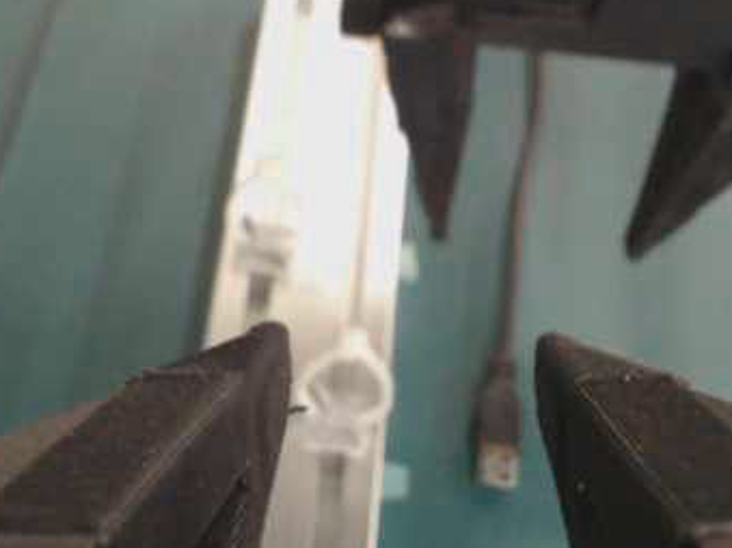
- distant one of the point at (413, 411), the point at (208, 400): point at (413, 411)
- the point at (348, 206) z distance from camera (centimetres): 49
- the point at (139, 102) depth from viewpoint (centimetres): 54
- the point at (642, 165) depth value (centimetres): 55
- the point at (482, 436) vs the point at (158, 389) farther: point at (482, 436)
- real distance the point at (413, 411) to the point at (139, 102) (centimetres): 17
